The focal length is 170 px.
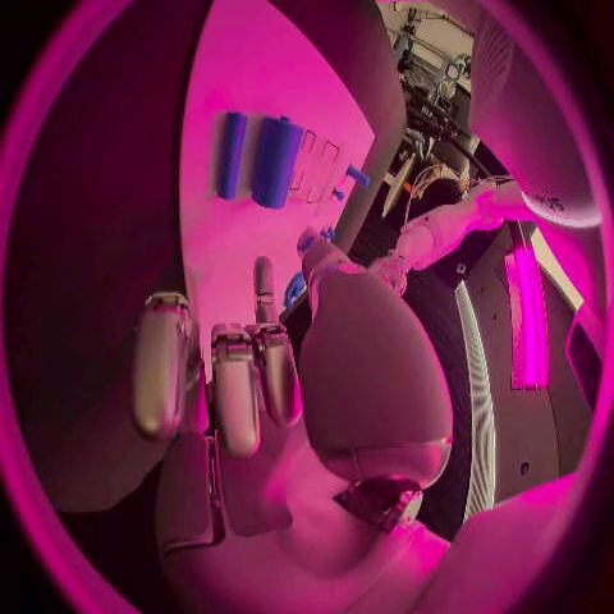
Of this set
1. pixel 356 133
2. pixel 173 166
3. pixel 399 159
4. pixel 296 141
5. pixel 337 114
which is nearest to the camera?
pixel 173 166

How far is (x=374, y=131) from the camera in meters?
0.278

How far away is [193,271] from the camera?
137mm

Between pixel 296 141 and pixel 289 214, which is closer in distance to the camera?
pixel 296 141

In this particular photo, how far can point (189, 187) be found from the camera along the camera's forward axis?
9.4 centimetres

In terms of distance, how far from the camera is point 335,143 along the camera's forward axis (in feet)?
0.670

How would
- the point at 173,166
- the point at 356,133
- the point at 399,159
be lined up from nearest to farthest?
1. the point at 173,166
2. the point at 356,133
3. the point at 399,159

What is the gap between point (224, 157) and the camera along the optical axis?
0.317 feet

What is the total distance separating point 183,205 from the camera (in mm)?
98

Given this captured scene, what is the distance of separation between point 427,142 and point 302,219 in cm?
166.3

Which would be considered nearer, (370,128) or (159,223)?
(159,223)

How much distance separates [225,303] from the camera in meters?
0.203

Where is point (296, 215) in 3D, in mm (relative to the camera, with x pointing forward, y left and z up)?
(236, 10, 105)

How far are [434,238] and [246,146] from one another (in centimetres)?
47.6

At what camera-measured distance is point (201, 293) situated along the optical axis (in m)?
0.159

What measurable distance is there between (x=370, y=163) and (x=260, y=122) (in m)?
0.394

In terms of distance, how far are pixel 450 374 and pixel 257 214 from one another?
2.015m

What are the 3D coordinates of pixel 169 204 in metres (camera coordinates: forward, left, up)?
(0.090, 0.091, 0.056)

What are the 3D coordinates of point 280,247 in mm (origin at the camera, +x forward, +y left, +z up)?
(252, 33, 71)

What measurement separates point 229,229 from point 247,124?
3.05 inches

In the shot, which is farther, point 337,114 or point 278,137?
point 337,114

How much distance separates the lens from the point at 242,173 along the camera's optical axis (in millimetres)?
125

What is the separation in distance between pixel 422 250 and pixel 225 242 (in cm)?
45.7
